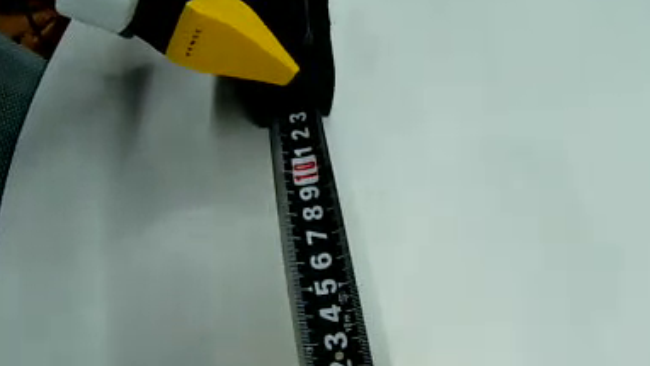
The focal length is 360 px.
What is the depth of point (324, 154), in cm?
14.1
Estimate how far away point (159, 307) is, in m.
0.137
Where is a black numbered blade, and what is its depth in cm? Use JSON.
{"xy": [332, 334], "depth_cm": 11.4}
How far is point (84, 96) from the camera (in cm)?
19.3
